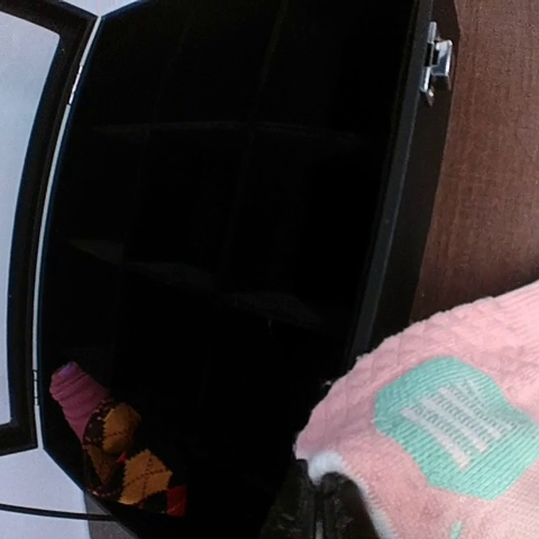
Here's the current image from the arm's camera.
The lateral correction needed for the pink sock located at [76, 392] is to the left.
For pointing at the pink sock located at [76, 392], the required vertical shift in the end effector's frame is down.
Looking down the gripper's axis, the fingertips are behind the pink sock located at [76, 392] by 0.11m.
